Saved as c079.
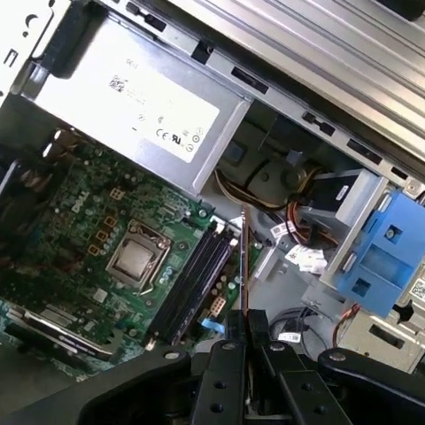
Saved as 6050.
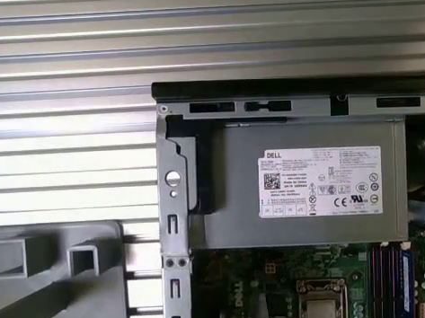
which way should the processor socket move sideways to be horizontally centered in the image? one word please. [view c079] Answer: right
